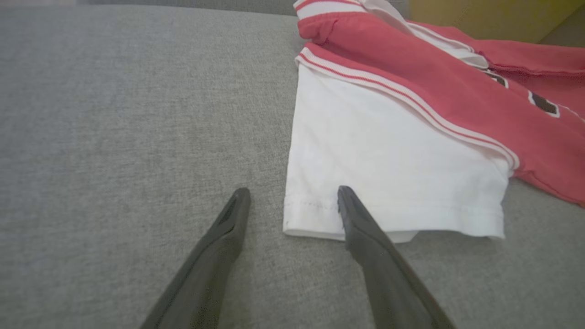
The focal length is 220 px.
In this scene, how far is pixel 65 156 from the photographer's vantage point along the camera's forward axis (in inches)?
3.66

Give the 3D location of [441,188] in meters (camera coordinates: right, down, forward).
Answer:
(0.079, 0.008, 0.117)

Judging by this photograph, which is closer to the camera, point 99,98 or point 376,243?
point 376,243

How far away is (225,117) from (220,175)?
0.117 ft

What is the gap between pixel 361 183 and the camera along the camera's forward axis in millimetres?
115

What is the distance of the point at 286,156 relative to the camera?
4.61 inches

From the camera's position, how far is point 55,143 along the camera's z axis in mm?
95

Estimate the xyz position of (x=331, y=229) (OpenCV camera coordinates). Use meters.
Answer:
(0.017, 0.025, 0.100)

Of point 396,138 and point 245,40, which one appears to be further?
point 245,40

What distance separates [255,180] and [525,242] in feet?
0.541

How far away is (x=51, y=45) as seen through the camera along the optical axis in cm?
12.3

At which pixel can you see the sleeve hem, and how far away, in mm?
(427, 219), 107 mm

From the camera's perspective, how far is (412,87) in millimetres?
151

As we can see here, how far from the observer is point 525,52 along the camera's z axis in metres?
0.219

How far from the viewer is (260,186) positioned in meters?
0.106

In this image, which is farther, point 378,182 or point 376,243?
point 378,182

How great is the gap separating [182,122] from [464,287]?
0.536 feet

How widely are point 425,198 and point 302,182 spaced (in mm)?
64
